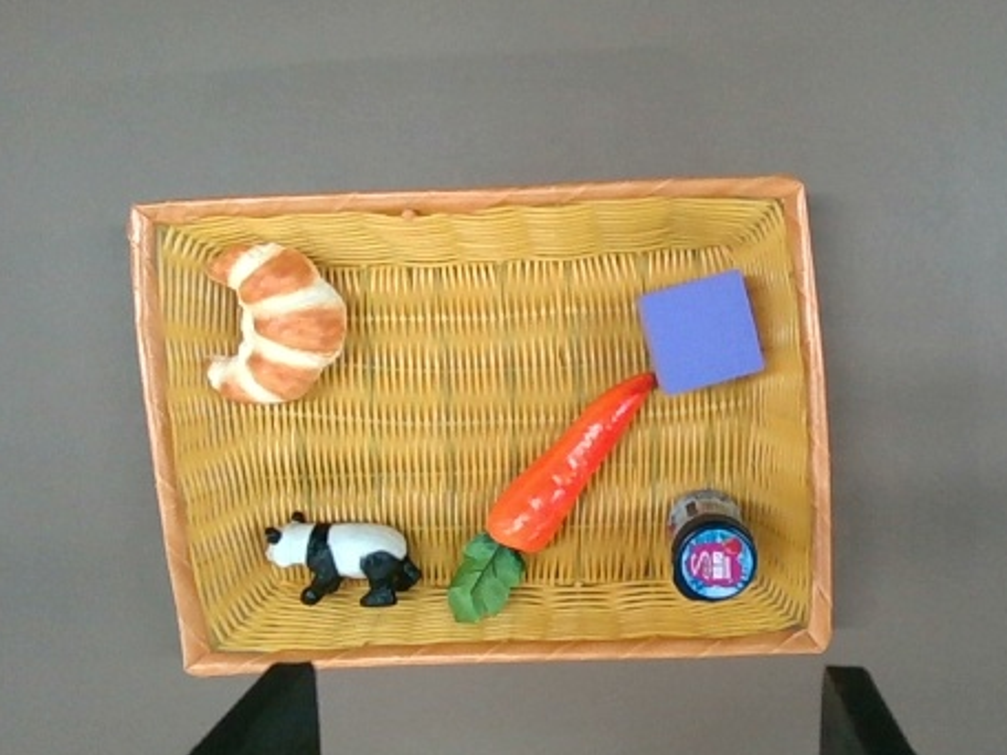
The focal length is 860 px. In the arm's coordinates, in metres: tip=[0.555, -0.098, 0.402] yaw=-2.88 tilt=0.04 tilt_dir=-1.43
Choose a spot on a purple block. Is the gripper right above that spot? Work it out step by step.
Purple block: pixel (701, 334)
Going straight down, the gripper lands at: (605, 462)
Offset right in the picture ≈ 0.057 m
Offset up in the picture ≈ 0.079 m
Picture right, in the arm's axes = (cos(yaw), sin(yaw)) = (cos(-2.88), sin(-2.88)) = (-0.966, -0.259)
Picture up, in the arm's axes = (-sin(yaw), cos(yaw)) = (0.259, -0.966)
Move = offset right · picture right + offset up · picture up = 0.057 · (-0.966, -0.259) + 0.079 · (0.259, -0.966) = (-0.035, -0.091) m
Target = tip + move = (0.555, -0.098) + (-0.035, -0.091) = (0.520, -0.189) m
Length of the move = √((-0.035)² + (-0.091)²) = 0.097 m
Lined up (within 0.02 m)? 0.097 ≥ 0.02, so no
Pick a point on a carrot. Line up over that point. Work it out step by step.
Carrot: pixel (531, 511)
Going straight down, the gripper lands at: (605, 462)
Offset right in the picture ≈ -0.047 m
Offset up in the picture ≈ -0.028 m
Picture right, in the arm's axes = (cos(yaw), sin(yaw)) = (cos(-2.88), sin(-2.88)) = (-0.966, -0.259)
Picture up, in the arm's axes = (-sin(yaw), cos(yaw)) = (0.259, -0.966)
Move = offset right · picture right + offset up · picture up = -0.047 · (-0.966, -0.259) + (-0.028) · (0.259, -0.966) = (0.038, 0.039) m
Target = tip + move = (0.555, -0.098) + (0.038, 0.039) = (0.593, -0.059) m
Length of the move = √(0.038² + 0.039²) = 0.054 m
Lined up before the move (within 0.02 m)? 0.054 ≥ 0.02, so no
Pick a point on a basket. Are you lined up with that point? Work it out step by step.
Basket: pixel (491, 296)
Going straight down, the gripper lands at: (605, 462)
Offset right in the picture ≈ -0.073 m
Offset up in the picture ≈ 0.106 m
Picture right, in the arm's axes = (cos(yaw), sin(yaw)) = (cos(-2.88), sin(-2.88)) = (-0.966, -0.259)
Picture up, in the arm's axes = (-sin(yaw), cos(yaw)) = (0.259, -0.966)
Move = offset right · picture right + offset up · picture up = -0.073 · (-0.966, -0.259) + 0.106 · (0.259, -0.966) = (0.098, -0.083) m
Target = tip + move = (0.555, -0.098) + (0.098, -0.083) = (0.653, -0.181) m
Length of the move = √(0.098² + (-0.083)²) = 0.128 m
Lined up (within 0.02 m)? 0.128 ≥ 0.02, so no
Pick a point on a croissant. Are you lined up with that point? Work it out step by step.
Croissant: pixel (294, 312)
Going straight down, the gripper lands at: (605, 462)
Offset right in the picture ≈ -0.183 m
Offset up in the picture ≈ 0.097 m
Picture right, in the arm's axes = (cos(yaw), sin(yaw)) = (cos(-2.88), sin(-2.88)) = (-0.966, -0.259)
Picture up, in the arm's axes = (-sin(yaw), cos(yaw)) = (0.259, -0.966)
Move = offset right · picture right + offset up · picture up = -0.183 · (-0.966, -0.259) + 0.097 · (0.259, -0.966) = (0.202, -0.046) m
Target = tip + move = (0.555, -0.098) + (0.202, -0.046) = (0.757, -0.144) m
Length of the move = √(0.202² + (-0.046)²) = 0.207 m
Lined up (within 0.02 m)? 0.207 ≥ 0.02, so no
